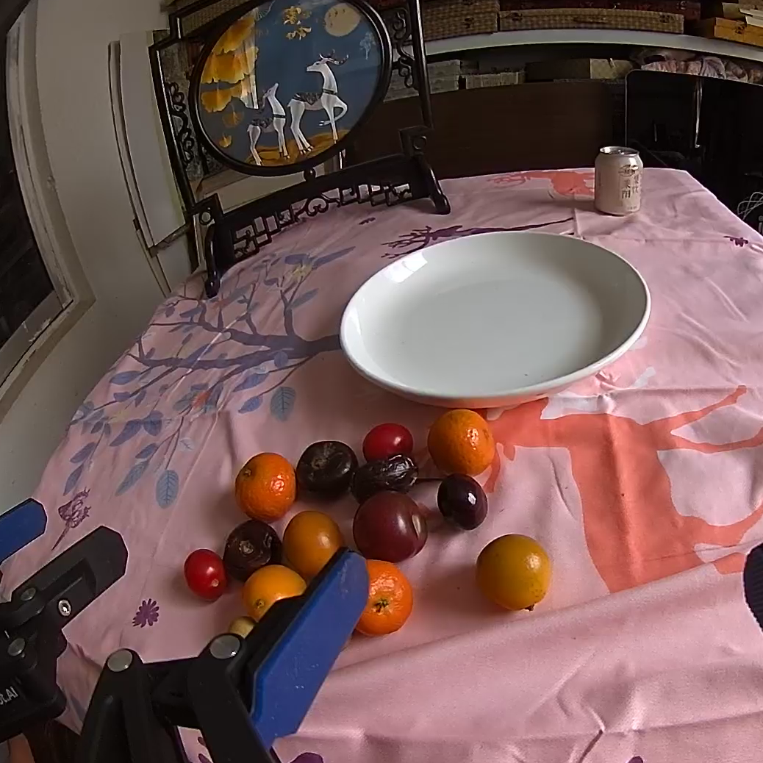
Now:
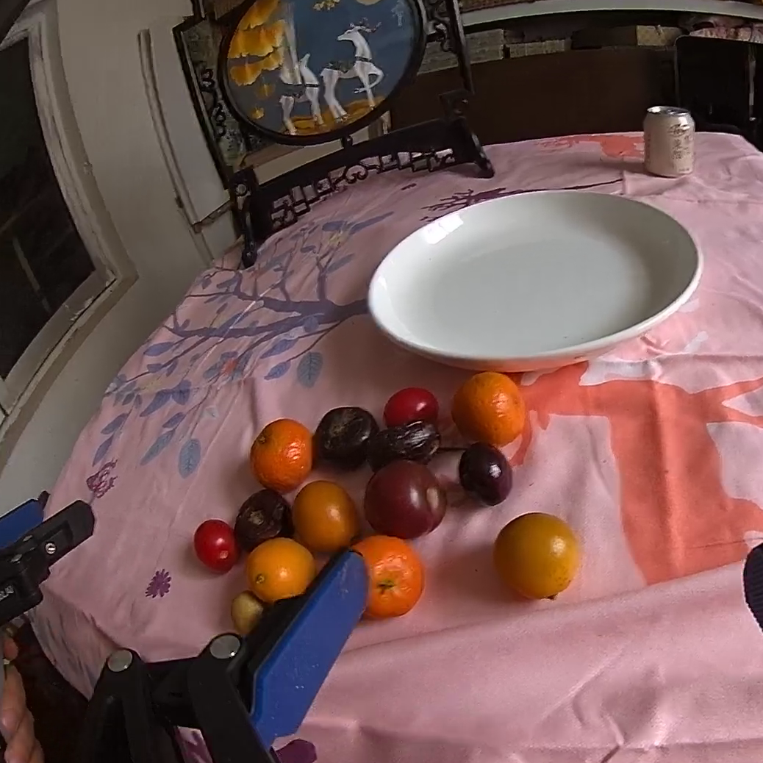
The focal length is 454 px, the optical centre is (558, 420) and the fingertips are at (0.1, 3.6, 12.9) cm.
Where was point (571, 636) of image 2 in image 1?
[549, 640]
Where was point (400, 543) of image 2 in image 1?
[390, 566]
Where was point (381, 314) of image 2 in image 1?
[354, 352]
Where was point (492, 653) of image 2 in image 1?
[481, 659]
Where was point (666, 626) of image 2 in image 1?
[631, 627]
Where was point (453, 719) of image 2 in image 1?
[451, 720]
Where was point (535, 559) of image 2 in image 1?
[514, 575]
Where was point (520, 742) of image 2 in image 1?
[514, 734]
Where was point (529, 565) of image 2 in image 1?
[509, 580]
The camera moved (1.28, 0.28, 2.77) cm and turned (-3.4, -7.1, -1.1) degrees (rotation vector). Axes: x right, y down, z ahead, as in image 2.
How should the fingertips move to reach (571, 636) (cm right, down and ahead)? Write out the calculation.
In image 1: (549, 640)
Lens distortion: too large to triangulate
Depth ≈ 17.1 cm
Right of the camera ≈ 0.5 cm
Down from the camera ≈ 8.9 cm
Offset = (right, down, depth) - fingertips = (0.5, 8.9, 17.1) - (0.1, 3.6, 12.9) = (0.4, 5.3, 4.2) cm
Between the fingers? no
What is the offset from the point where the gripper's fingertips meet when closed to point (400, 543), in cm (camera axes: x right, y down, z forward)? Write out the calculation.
In image 1: (390, 566)
Lens distortion: too large to triangulate
Depth ≈ 18.8 cm
Right of the camera ≈ -7.0 cm
Down from the camera ≈ 5.5 cm
Offset = (right, down, depth) - fingertips = (-7.0, 5.5, 18.8) - (0.1, 3.6, 12.9) = (-7.1, 1.9, 5.9) cm
Between the fingers? no
